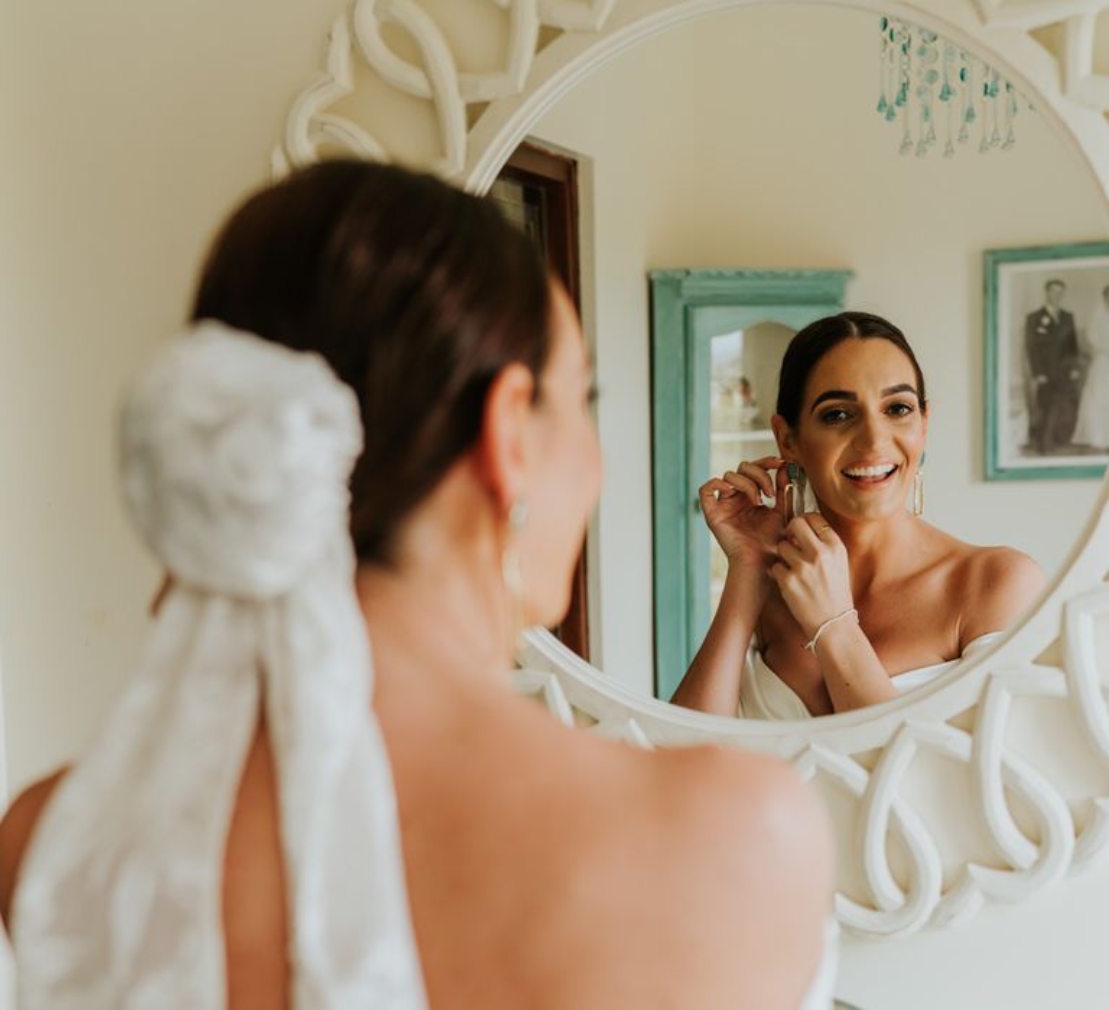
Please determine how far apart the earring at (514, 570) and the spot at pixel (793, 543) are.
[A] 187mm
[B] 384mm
[B] 384mm
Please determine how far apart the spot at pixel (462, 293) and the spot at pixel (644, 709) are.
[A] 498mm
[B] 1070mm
[A] 498mm
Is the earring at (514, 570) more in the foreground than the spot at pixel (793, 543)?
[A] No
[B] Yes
[B] Yes
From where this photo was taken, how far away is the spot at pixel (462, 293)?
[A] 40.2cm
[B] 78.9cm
[B] 78.9cm
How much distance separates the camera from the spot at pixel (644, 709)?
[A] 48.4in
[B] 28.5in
[A] 48.4in
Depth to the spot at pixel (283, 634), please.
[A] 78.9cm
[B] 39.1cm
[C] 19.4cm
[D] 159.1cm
[A] 78.9cm
